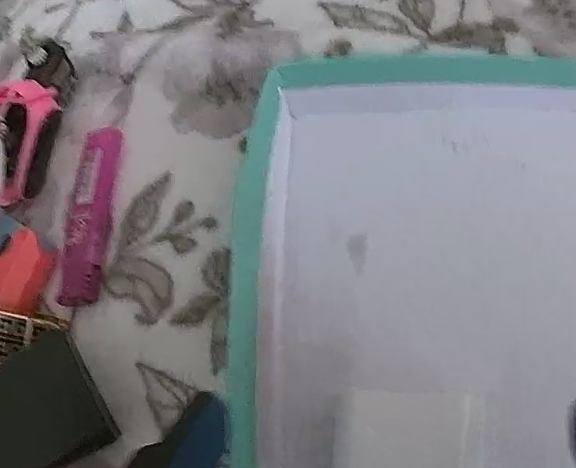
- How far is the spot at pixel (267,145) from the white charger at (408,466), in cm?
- Roughly 11.3 cm in a straight line.
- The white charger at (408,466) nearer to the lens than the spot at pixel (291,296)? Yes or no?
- Yes.
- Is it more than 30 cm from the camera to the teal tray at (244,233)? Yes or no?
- No.
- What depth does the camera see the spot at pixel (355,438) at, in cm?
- Maybe 11.7 cm.
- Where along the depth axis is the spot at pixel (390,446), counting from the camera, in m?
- 0.114 m.
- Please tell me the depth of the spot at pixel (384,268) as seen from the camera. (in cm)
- The spot at pixel (384,268) sits about 16.2 cm away.
